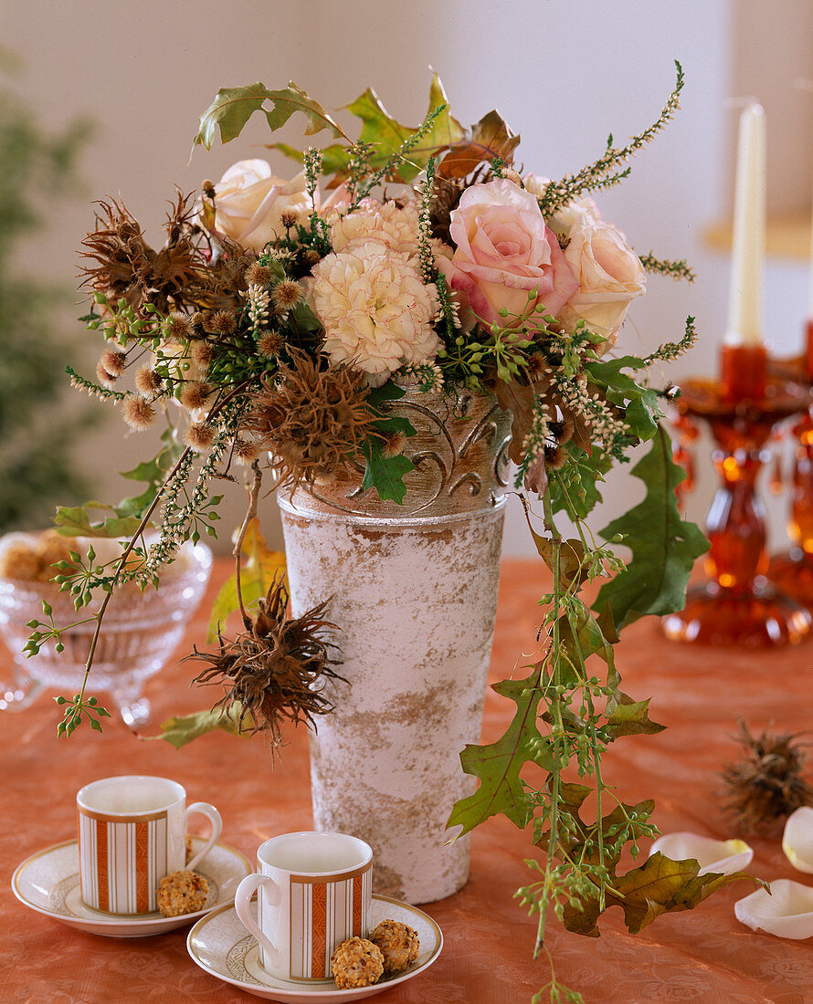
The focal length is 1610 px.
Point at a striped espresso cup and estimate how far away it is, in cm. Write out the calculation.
Pixel: (307, 902)
Opposite edges: (274, 974), (337, 833)
Size in pixels = √((337 − 274)² + (974 − 833)²) = 154 px
Actual size ≈ 6.8 cm
Depth = focal length × actual size / size in pixels = 1610 × 6.8 / 154 = 71.1 cm
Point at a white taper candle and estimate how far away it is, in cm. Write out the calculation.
Pixel: (748, 230)
Opposite edges: (744, 344), (754, 103)
Size in pixels = √((754 − 744)² + (344 − 103)²) = 241 px
Actual size ≈ 17.3 cm
Depth = focal length × actual size / size in pixels = 1610 × 17.3 / 241 = 115.6 cm
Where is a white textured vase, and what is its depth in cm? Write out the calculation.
Pixel: (405, 636)
Opposite edges: (385, 894), (425, 395)
Size in pixels = √((425 − 385)² + (894 − 395)²) = 501 px
Actual size ≈ 24.2 cm
Depth = focal length × actual size / size in pixels = 1610 × 24.2 / 501 = 77.8 cm
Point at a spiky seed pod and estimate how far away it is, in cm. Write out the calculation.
Pixel: (275, 666)
Opposite edges: (241, 725), (325, 602)
Size in pixels = √((325 − 241)² + (725 − 602)²) = 149 px
Actual size ≈ 7.0 cm
Depth = focal length × actual size / size in pixels = 1610 × 7.0 / 149 = 75.6 cm
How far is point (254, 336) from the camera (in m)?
0.710
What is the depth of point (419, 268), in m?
0.714
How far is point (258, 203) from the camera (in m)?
0.753
